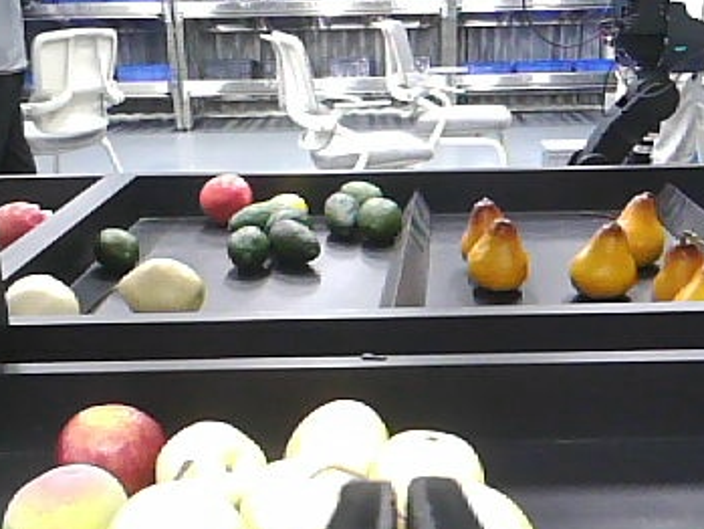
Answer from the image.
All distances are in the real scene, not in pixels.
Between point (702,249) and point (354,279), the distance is 43 cm.
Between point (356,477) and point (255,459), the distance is 10 cm.
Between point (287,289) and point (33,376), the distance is 46 cm.
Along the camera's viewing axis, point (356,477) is 64 cm out.
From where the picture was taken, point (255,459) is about 71 cm away.
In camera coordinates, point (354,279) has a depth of 128 cm.
